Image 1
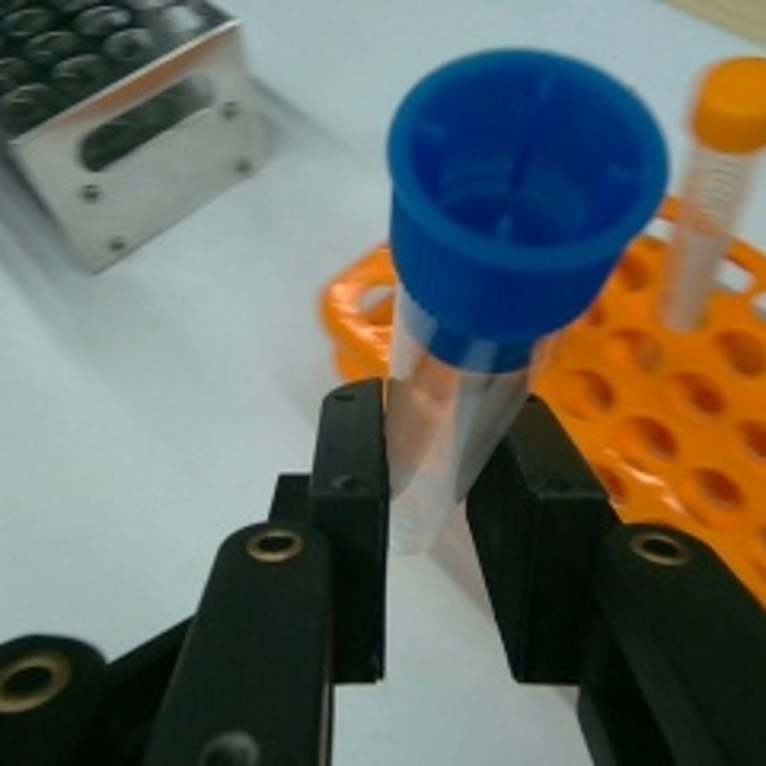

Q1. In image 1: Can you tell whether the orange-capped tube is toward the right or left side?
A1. right

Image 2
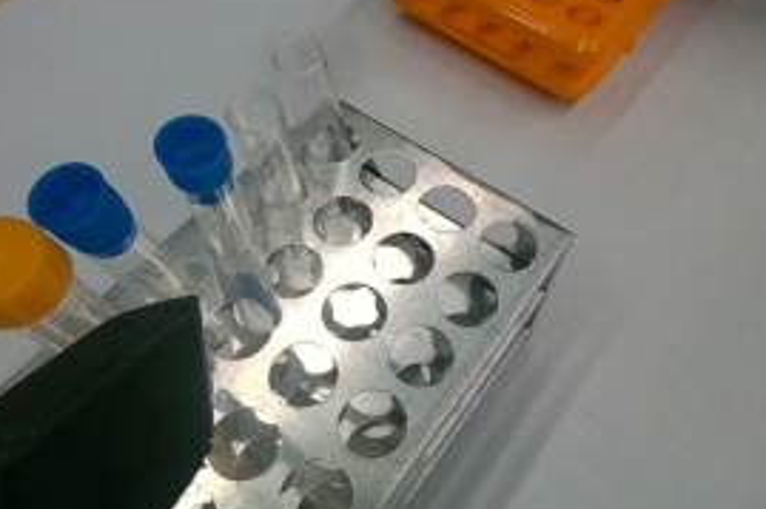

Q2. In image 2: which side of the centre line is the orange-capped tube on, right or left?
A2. left

